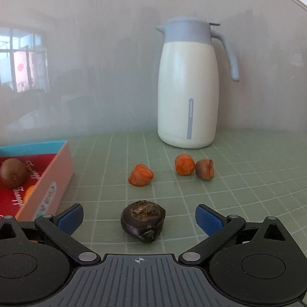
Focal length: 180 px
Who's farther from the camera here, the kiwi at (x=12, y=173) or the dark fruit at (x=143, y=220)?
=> the kiwi
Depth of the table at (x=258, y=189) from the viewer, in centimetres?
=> 22.1 cm
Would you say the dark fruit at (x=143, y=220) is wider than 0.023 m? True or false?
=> true
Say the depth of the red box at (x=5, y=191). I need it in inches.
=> 9.0 in
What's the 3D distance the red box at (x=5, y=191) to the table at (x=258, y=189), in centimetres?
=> 40.1 cm
